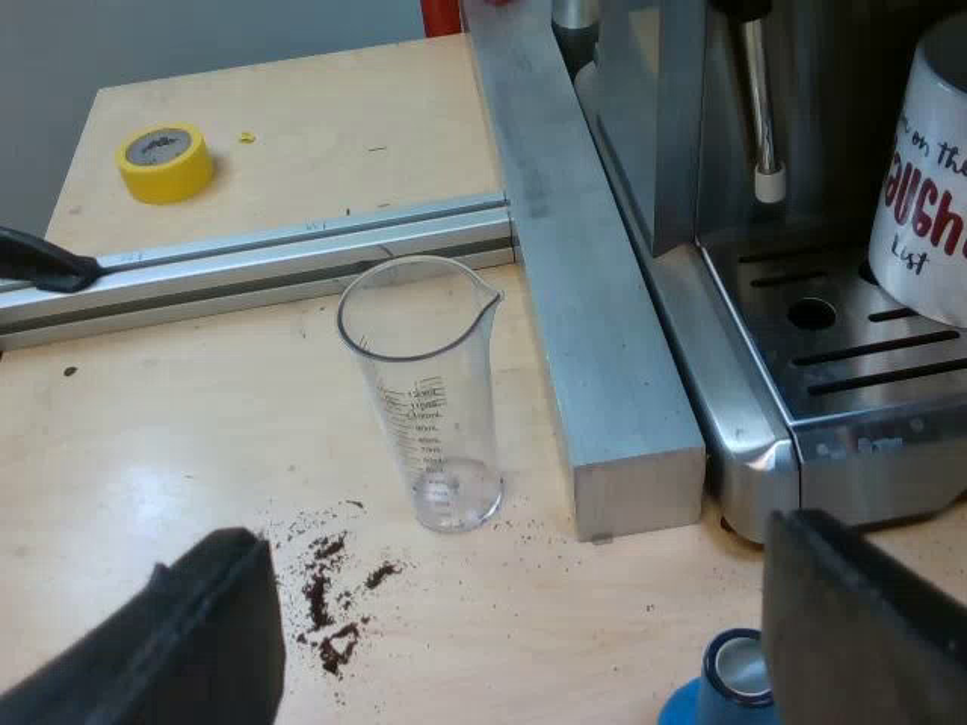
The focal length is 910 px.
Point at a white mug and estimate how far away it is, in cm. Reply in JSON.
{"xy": [925, 197], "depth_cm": 34.1}
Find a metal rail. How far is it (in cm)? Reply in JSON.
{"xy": [257, 257], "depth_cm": 50.0}
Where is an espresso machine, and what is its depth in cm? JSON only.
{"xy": [709, 121], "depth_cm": 37.5}
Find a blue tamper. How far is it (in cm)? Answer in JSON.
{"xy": [726, 687], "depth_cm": 24.7}
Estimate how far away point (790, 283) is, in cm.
39.3
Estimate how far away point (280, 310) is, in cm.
50.9
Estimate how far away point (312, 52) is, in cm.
80.6
